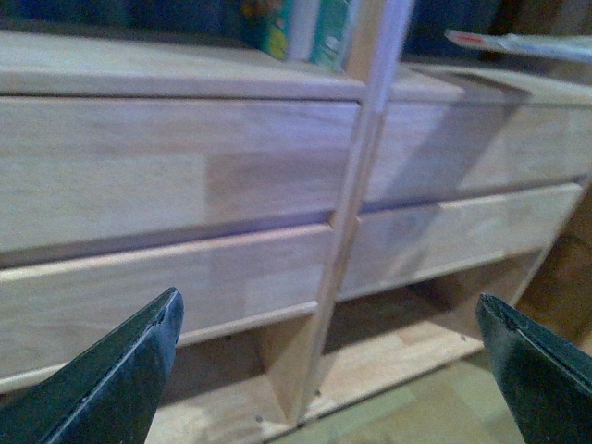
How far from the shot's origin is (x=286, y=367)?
70.1 cm

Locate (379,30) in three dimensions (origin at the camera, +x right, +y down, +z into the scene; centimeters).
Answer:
(8.2, -19.3, 35.9)

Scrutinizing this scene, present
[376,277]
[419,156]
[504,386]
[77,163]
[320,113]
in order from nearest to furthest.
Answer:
[504,386] → [77,163] → [320,113] → [419,156] → [376,277]

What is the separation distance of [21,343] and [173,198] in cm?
21.8

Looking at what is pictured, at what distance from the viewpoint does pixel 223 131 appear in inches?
13.36

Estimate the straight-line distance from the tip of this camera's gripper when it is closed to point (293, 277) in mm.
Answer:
395

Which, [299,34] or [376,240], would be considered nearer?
[299,34]

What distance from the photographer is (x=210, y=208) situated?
38.0cm

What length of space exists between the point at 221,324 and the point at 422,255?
0.342 meters

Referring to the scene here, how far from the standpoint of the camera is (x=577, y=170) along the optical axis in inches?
26.87

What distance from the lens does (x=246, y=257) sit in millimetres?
437

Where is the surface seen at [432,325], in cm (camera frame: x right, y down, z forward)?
(39.5, 28.2, 106.1)

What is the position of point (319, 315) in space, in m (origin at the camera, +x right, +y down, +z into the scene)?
(0.037, 0.136, 0.568)

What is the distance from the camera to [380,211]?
0.518 m

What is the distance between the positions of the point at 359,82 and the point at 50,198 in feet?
1.015

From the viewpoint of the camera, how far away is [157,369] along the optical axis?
0.086 metres

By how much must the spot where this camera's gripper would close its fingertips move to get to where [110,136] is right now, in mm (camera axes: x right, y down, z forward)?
(-160, -96, 199)

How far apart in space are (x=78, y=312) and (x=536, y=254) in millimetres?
914

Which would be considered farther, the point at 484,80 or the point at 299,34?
the point at 484,80

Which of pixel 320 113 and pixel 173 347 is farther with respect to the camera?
pixel 320 113

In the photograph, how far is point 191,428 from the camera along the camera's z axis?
69.8cm

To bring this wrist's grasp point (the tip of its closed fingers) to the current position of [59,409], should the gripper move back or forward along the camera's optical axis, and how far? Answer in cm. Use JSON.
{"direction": "back", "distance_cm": 4.2}

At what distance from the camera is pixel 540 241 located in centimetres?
77.9

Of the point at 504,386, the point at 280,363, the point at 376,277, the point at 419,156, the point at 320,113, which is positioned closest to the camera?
the point at 504,386

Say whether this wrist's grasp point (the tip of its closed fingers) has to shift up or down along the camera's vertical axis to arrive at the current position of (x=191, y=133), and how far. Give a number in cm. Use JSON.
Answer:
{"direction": "up", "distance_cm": 10.5}

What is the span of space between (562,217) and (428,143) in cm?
48.1

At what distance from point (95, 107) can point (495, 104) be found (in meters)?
0.476
